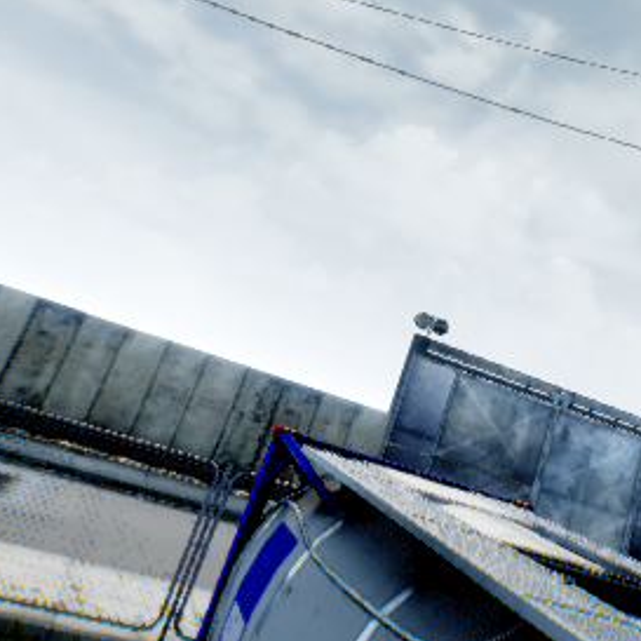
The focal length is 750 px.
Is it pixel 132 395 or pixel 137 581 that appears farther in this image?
pixel 132 395

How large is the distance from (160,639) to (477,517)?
20.9ft

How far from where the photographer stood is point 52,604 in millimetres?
10810

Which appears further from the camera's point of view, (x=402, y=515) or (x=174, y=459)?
(x=174, y=459)

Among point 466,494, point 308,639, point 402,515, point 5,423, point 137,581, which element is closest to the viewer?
point 402,515

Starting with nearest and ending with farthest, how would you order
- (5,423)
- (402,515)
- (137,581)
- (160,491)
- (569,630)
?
1. (569,630)
2. (402,515)
3. (137,581)
4. (160,491)
5. (5,423)

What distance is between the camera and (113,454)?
78.7ft

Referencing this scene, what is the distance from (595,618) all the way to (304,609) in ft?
9.04

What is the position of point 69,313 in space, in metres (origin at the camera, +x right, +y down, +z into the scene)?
(-6.78, -0.50, 23.72)

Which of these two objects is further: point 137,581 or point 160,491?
point 160,491

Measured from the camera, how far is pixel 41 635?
10605 mm

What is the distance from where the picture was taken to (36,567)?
12719 millimetres

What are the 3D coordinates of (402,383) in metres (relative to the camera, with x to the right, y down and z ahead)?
(2.98, 1.96, 26.02)

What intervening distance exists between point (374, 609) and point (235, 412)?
20.1 m

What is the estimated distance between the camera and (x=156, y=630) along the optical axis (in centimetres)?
1156

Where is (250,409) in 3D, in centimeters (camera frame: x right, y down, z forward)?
(-180, 244, 2477)

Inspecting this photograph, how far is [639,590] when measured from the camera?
4.89 metres

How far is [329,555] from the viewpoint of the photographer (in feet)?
19.3

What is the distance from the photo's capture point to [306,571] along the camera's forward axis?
6.01 meters

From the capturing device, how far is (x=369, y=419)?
25539mm

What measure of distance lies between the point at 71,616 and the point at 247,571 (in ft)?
16.0

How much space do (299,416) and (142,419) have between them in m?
4.49

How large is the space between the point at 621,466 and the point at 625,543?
8.60 feet
